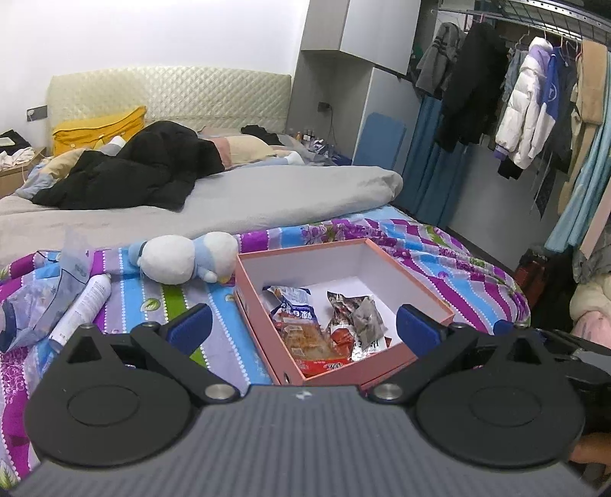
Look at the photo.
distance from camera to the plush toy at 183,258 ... 57.1 cm
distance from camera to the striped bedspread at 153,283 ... 58.9 cm
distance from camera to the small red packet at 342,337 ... 51.7 cm
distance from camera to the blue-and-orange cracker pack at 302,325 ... 53.1 cm
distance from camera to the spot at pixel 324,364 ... 43.9 cm
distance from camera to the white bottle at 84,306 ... 42.8 cm
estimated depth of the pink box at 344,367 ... 36.0 cm
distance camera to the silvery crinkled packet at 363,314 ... 54.4 cm
